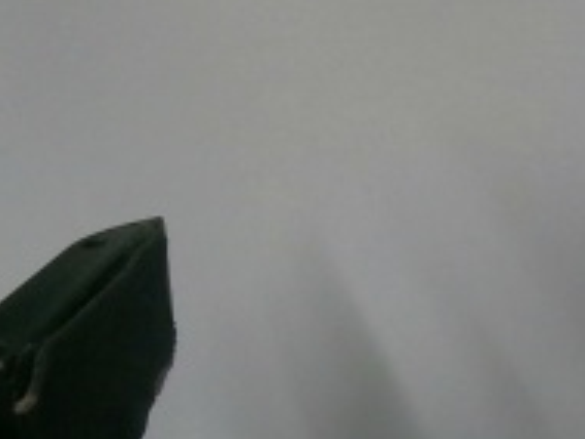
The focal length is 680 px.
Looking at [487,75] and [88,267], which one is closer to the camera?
[88,267]

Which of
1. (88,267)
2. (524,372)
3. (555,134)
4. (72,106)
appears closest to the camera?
(88,267)

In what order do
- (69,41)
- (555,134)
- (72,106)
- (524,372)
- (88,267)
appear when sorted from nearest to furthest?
(88,267), (524,372), (555,134), (72,106), (69,41)

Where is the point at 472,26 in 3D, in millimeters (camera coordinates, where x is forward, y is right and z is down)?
(209, 58, -62)

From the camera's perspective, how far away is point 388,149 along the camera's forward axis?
190 millimetres

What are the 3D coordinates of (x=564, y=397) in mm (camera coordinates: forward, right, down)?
(140, 59, 39)

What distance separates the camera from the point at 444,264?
166mm

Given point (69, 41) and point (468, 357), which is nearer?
point (468, 357)

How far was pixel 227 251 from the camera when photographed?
0.186 m

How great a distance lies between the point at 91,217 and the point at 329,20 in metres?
0.100

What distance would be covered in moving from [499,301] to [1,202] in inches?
6.04

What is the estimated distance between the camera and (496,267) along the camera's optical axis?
161mm

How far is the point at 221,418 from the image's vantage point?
6.30 inches

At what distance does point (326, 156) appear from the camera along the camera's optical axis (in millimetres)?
195

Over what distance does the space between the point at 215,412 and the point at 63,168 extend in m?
0.100

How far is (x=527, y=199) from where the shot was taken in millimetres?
170

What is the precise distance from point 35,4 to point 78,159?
91 millimetres

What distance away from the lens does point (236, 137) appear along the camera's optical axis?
0.683 feet

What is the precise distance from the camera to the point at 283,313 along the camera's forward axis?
6.71 inches

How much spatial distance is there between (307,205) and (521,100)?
0.069m

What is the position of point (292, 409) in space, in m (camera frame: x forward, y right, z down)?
(0.156, 0.001, 0.044)

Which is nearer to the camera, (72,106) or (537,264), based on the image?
(537,264)

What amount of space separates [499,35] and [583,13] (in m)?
0.027
